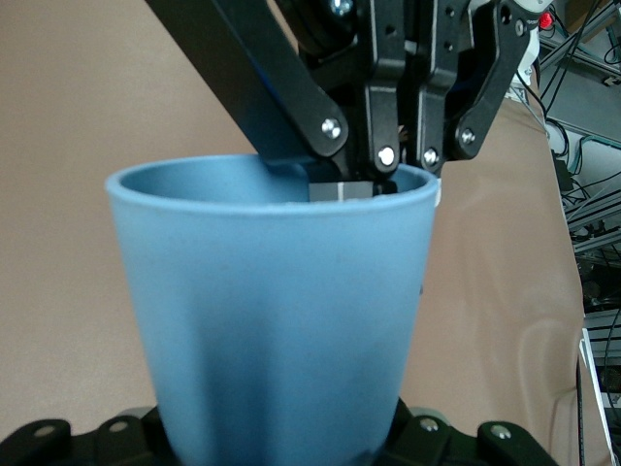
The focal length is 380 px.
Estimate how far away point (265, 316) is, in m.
0.076
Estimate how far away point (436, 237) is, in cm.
64.9
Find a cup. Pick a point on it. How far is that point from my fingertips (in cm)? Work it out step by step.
Where the fingertips would meet: at (289, 379), depth ≈ 16.4 cm
Cup: at (275, 300), depth ≈ 7.5 cm
Ahead = object depth - fingertip depth = 7.5 - 16.4 = -8.9 cm
Right of the fingertips ≈ 0.3 cm
Down from the fingertips ≈ -5.0 cm
Straight-line distance = √(ahead² + right² + down²) = √((-8.9)² + 0.3² + (-5.0)²) = 10.2 cm
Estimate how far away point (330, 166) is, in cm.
10.7
